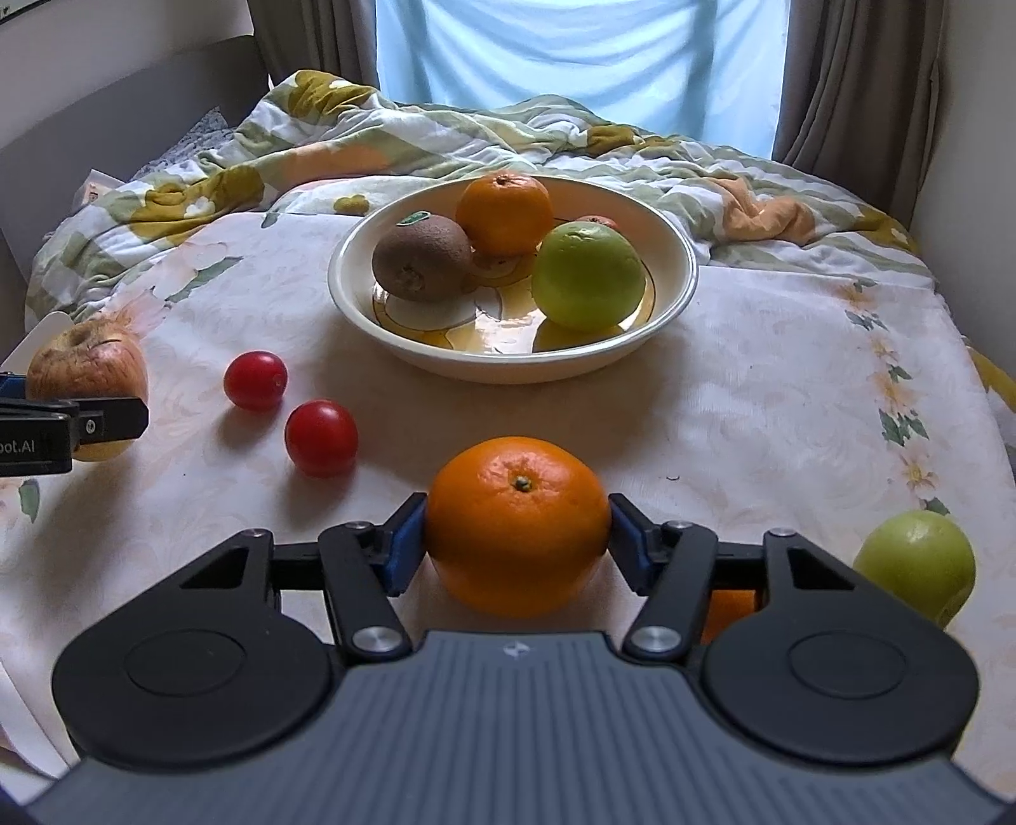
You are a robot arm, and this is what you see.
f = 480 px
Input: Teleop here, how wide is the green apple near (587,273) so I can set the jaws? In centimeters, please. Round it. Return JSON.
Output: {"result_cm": 5}
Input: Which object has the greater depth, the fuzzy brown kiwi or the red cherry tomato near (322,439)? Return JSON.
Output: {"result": "fuzzy brown kiwi"}
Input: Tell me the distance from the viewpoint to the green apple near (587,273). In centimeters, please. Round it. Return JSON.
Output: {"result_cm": 21}
